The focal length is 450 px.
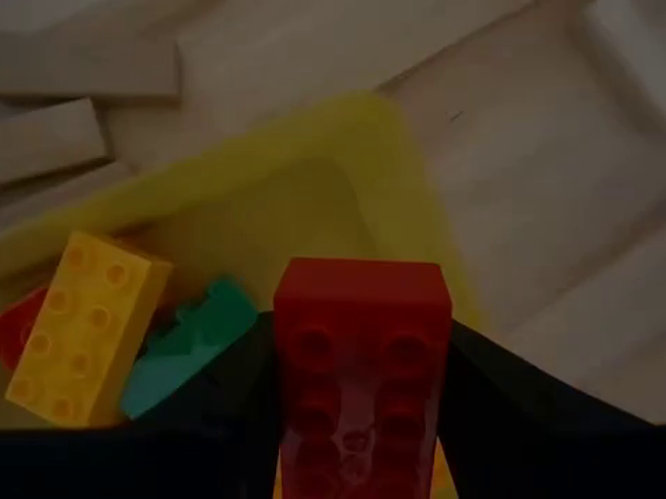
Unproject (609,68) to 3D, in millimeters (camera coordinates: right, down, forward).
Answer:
(138, -90, 229)

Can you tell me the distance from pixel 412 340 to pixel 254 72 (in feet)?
0.544

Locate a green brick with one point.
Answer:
(190, 363)

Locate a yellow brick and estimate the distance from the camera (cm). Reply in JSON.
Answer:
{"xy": [83, 326], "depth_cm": 15.0}

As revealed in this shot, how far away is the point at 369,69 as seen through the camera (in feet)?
0.703

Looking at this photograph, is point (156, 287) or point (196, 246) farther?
point (196, 246)

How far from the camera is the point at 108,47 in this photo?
0.183m

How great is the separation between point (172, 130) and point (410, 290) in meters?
0.157

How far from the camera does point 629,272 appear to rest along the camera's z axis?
24.5cm

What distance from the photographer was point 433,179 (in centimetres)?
22.3

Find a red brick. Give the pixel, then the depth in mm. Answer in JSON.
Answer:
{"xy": [361, 345], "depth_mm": 81}

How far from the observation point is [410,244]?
0.221 metres

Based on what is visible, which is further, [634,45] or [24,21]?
[634,45]

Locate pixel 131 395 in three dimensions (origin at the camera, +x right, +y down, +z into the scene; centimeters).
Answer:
(-7.6, 5.5, 16.4)

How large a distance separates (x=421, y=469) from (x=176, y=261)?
14.8 cm

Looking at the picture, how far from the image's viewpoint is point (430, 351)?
0.081 metres

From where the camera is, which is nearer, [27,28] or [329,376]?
[329,376]

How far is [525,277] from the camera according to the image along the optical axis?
0.768 ft

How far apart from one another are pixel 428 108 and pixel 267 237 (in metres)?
0.100

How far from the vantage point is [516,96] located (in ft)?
0.750
